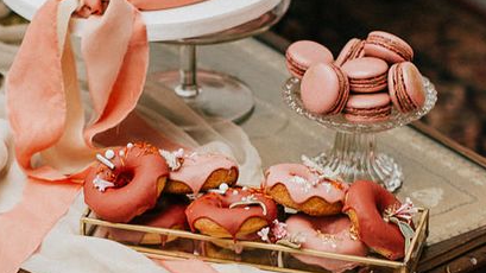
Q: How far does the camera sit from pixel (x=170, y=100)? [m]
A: Around 1.53 m.
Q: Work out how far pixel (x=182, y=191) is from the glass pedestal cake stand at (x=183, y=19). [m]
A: About 0.12 m apart.
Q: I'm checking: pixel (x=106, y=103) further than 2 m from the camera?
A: No.
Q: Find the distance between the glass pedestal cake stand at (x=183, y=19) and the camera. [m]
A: Roughly 1.40 m from the viewpoint.
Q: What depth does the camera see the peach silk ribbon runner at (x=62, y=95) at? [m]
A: Roughly 1.43 m.
